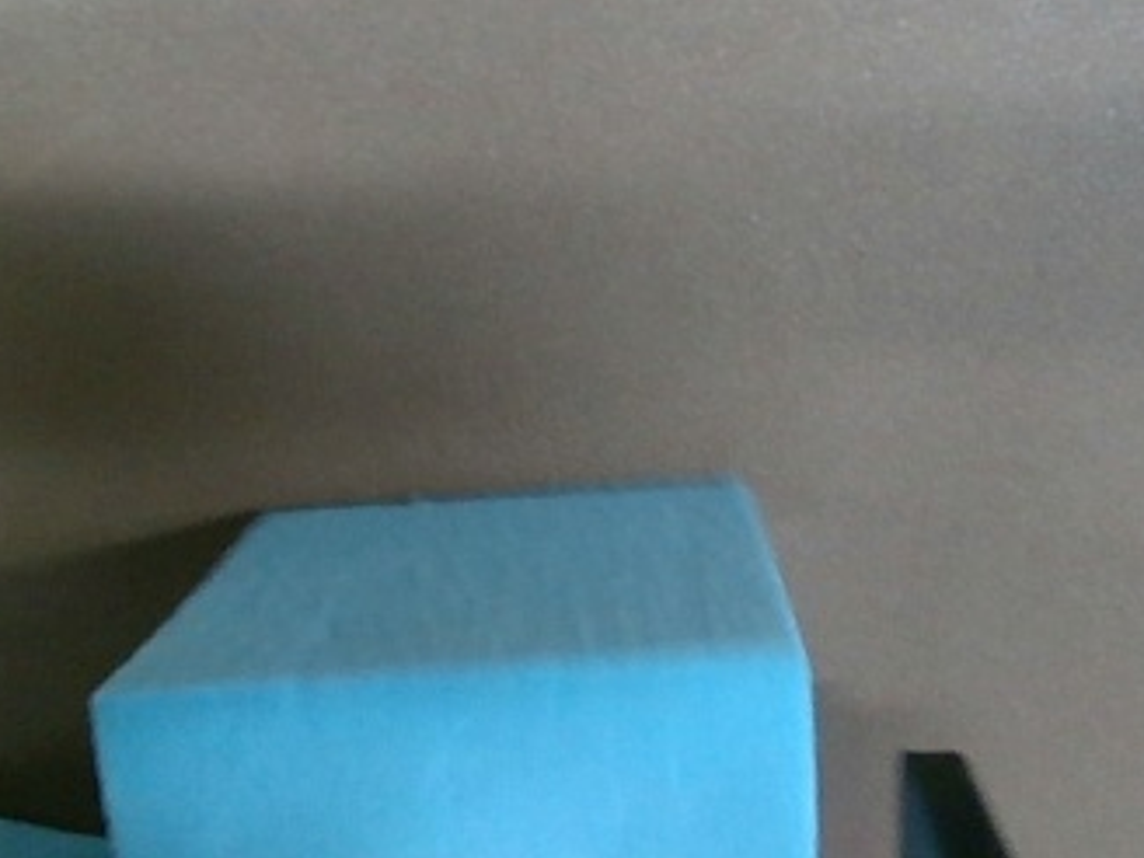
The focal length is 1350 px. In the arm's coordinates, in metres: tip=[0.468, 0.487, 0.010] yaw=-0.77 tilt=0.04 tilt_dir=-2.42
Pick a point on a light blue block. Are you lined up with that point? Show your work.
Light blue block: pixel (462, 765)
Spot straight below the gripper: (579, 800)
Error right in the picture: about -0.006 m
Error up in the picture: about 0.030 m
Picture right, in the arm's axes = (cos(yaw), sin(yaw)) = (cos(-0.77), sin(-0.77)) = (0.718, -0.696)
Picture up, in the arm's axes = (-sin(yaw), cos(yaw)) = (0.696, 0.718)
Move = error right * picture right + error up * picture up = -0.006 * (0.718, -0.696) + 0.030 * (0.696, 0.718) = (0.017, 0.026) m
Target = tip + move = (0.468, 0.487) + (0.017, 0.026) = (0.485, 0.513) m
Length of the move = sqrt(0.017^2 + 0.026^2) = 0.031 m
Lined up (within 0.02 m)? 0.031 >= 0.02, so no
